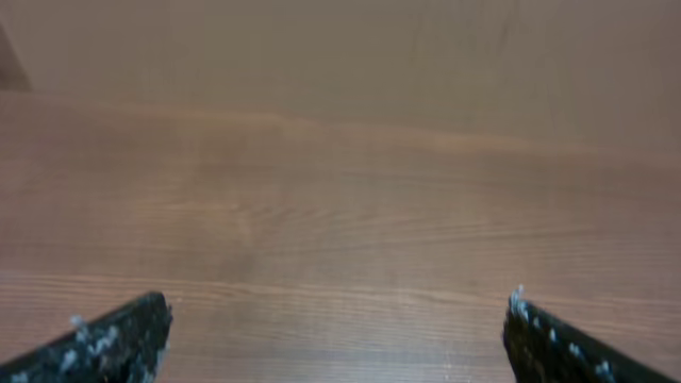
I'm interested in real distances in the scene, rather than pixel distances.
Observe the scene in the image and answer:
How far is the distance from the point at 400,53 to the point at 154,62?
42.2 centimetres

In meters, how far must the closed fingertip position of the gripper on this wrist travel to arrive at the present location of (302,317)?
0.271

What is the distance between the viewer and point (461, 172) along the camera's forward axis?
0.574 meters

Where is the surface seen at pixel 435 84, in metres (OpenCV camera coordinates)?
(0.171, -0.196, 0.628)

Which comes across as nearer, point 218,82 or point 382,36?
point 382,36

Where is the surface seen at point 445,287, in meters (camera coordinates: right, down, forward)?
(0.118, 0.110, 0.394)

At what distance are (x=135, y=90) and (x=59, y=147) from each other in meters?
0.170

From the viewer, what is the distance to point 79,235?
390mm

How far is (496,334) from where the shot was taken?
356 millimetres

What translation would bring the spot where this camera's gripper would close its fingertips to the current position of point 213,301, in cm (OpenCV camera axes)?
(-12.8, 7.7, 25.2)

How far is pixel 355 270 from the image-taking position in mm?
398

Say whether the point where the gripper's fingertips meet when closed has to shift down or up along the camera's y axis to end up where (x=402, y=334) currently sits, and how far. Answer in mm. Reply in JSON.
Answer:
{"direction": "down", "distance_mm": 109}

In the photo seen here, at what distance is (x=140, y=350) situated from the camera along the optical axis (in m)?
0.083

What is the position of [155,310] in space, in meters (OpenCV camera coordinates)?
(-0.048, 0.031, 0.089)

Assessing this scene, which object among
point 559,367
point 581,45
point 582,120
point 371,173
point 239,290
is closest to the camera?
point 559,367

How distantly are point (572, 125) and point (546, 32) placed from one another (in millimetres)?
214

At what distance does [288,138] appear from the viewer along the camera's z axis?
59.2 cm

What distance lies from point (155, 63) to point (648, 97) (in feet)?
2.985

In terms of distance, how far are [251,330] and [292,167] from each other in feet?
0.866

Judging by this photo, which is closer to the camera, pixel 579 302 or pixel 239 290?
pixel 239 290

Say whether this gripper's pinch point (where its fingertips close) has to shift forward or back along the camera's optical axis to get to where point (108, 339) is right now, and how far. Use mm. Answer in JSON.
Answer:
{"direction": "back", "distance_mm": 24}

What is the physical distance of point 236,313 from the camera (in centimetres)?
34.1

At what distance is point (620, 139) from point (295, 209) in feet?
2.314

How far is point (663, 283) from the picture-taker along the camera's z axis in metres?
0.437

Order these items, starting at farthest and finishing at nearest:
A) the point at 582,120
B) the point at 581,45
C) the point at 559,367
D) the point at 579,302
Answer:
the point at 582,120 → the point at 581,45 → the point at 579,302 → the point at 559,367

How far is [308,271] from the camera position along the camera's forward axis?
15.32 inches
